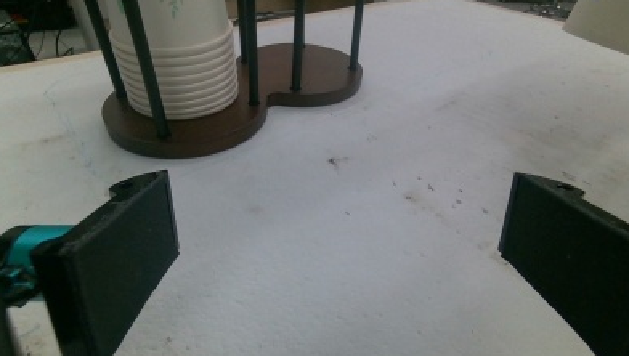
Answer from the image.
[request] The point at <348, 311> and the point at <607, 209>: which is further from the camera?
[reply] the point at <607, 209>
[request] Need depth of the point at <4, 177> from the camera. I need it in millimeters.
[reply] 180 millimeters
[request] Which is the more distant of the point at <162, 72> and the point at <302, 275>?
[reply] the point at <162, 72>
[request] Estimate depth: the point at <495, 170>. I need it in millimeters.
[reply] 215 millimeters
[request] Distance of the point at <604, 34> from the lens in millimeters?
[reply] 189 millimeters
